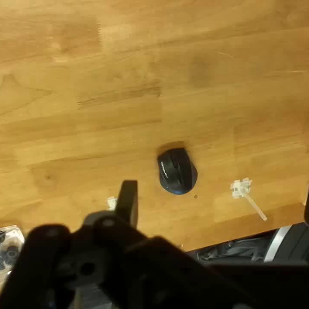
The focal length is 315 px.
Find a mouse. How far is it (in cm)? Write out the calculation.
Position in the image: (177, 171)
Opposite edges: (158, 174), (195, 168)
Span in pixels = √((195 - 158)² + (174 - 168)²) = 37 px
Actual span ≈ 6.9 cm
Distance = focal length · actual span / span in pixels = 315 · 6.9 / 37 = 58.7 cm
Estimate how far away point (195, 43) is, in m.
0.48
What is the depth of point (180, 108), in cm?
53.3
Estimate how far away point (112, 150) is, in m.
0.54
